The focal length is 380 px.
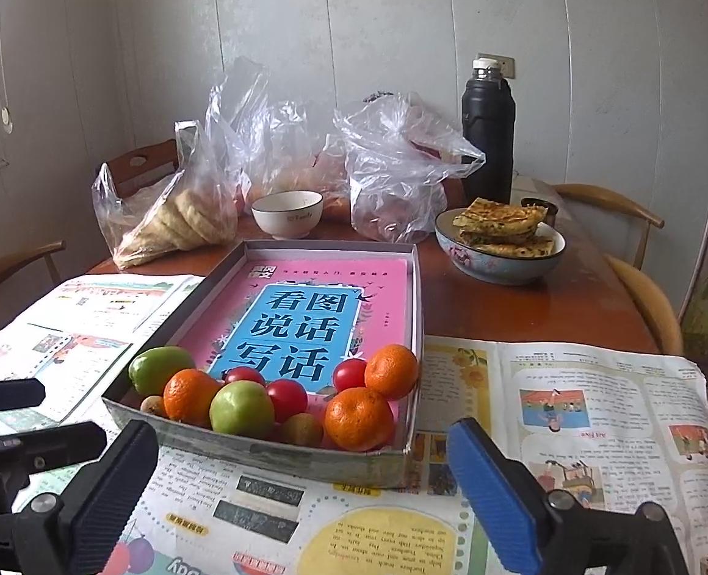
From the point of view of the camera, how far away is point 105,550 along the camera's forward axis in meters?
0.06

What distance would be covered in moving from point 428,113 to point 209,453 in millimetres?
547

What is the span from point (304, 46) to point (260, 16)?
0.20 meters

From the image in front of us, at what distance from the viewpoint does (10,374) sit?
290mm

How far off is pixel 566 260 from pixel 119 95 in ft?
5.24

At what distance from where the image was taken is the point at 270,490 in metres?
0.21

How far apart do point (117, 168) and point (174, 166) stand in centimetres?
28.4

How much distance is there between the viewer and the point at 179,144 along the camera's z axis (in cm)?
47.9

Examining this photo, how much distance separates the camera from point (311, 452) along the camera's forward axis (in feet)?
0.64

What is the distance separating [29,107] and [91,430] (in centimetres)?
128.3

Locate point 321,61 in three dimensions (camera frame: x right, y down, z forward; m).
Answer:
(-0.083, -0.748, 1.074)

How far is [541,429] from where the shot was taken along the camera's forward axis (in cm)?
25.0

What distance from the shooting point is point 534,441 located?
0.787ft

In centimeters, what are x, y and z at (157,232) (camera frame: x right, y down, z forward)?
(-30.4, -9.2, 52.5)

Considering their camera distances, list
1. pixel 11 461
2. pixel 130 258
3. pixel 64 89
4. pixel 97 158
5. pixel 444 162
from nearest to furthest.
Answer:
1. pixel 11 461
2. pixel 444 162
3. pixel 130 258
4. pixel 64 89
5. pixel 97 158

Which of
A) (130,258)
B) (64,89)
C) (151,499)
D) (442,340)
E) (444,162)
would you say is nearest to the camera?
(151,499)

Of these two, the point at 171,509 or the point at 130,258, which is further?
the point at 130,258

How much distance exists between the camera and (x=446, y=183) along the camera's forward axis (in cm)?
63.3

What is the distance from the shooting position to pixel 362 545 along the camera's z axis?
0.18 metres

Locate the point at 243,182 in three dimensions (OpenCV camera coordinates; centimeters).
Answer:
(-19.3, -19.2, 63.2)

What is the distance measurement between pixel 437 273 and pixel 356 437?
0.30 metres

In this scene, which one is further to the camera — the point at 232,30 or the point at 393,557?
the point at 232,30

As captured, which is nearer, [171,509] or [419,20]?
[171,509]
